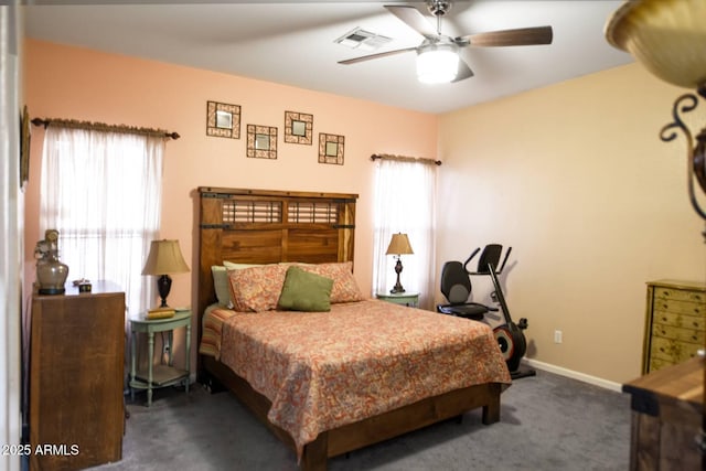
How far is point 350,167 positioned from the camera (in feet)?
15.9

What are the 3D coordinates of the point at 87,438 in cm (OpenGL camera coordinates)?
(-150, -114, -248)

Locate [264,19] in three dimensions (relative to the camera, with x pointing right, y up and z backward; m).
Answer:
(-0.58, 1.41, -2.87)

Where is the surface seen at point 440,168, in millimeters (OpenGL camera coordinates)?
(1094, 839, -5480)

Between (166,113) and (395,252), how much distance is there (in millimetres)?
2593

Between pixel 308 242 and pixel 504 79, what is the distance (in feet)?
7.94

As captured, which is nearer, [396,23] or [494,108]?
[396,23]

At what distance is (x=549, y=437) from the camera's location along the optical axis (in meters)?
2.94

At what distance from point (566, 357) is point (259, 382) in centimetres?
294

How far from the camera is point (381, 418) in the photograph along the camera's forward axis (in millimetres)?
2559

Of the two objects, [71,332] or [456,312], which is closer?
[71,332]

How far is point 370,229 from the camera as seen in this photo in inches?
197

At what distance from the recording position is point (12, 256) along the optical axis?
5.59 feet

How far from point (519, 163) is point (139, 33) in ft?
11.8

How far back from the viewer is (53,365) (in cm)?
238

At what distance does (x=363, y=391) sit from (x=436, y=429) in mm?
911

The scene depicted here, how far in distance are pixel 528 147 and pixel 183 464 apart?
403 cm

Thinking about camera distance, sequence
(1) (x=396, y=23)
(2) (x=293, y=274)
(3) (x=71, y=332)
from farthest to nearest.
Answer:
(2) (x=293, y=274) → (1) (x=396, y=23) → (3) (x=71, y=332)

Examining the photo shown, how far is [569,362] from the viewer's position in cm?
408

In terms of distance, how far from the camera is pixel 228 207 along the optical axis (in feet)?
13.3

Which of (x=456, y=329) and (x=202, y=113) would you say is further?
(x=202, y=113)

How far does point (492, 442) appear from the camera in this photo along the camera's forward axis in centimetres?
286

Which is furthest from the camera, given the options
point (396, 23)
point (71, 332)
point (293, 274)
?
point (293, 274)
